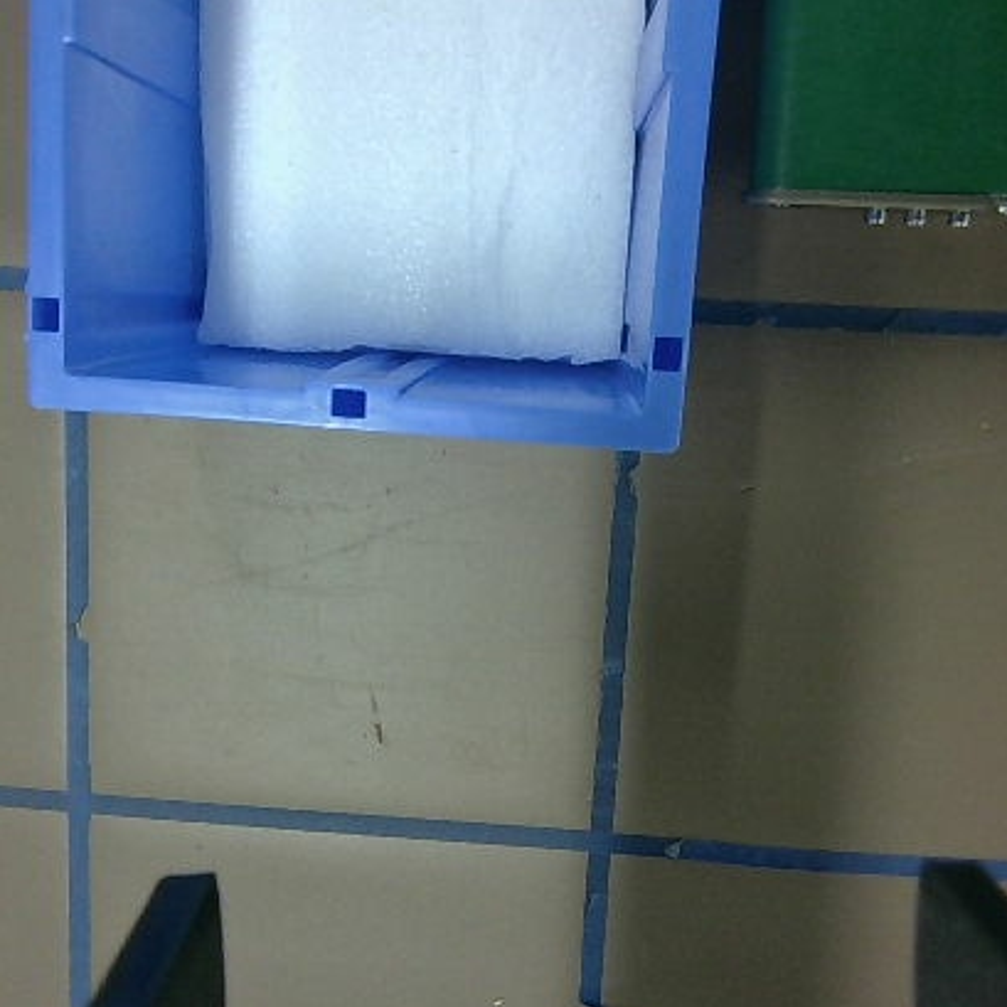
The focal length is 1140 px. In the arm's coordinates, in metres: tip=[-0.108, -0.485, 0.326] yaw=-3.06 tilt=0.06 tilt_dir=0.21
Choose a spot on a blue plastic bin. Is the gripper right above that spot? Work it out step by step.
Blue plastic bin: pixel (116, 289)
Spot straight below the gripper: (554, 528)
Gap right in the image ~ -0.145 m
Gap up in the image ~ 0.100 m
Image right, in the arm's axes = (cos(yaw), sin(yaw)) = (cos(-3.06), sin(-3.06)) = (-0.997, -0.082)
Image up, in the arm's axes = (-sin(yaw), cos(yaw)) = (0.082, -0.997)
Move = gap right * image right + gap up * image up = -0.145 * (-0.997, -0.082) + 0.100 * (0.082, -0.997) = (0.153, -0.088) m
Goal = tip + move = (-0.108, -0.485) + (0.153, -0.088) = (0.045, -0.573) m
Length of the move = sqrt(0.153**2 + (-0.088)**2) = 0.177 m
Lined up (within 0.02 m)? 0.177 >= 0.02, so no
